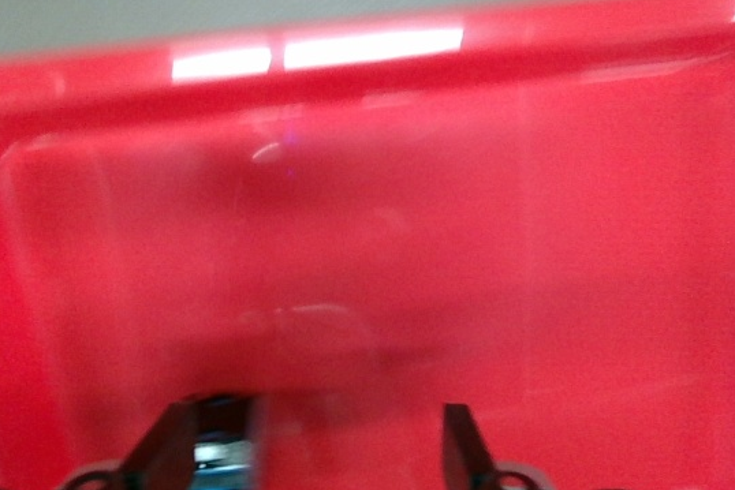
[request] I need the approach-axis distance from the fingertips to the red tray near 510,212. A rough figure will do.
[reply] 0.05 metres
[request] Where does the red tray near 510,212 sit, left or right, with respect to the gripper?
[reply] right
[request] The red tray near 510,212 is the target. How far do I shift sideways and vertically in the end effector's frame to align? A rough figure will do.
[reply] right: 0.07 metres, then up: 0.06 metres
